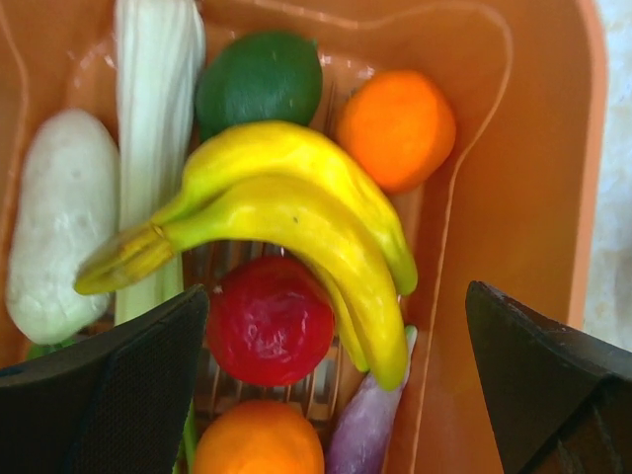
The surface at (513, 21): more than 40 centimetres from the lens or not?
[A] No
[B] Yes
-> [A]
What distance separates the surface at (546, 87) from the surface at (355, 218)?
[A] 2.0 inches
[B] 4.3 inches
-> [B]
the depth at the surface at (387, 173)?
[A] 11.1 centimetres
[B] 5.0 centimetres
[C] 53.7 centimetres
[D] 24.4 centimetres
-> [D]
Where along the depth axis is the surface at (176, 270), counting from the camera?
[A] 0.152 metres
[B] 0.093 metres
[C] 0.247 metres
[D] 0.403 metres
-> [C]
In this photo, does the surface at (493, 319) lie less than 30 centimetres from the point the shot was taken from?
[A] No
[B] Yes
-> [B]
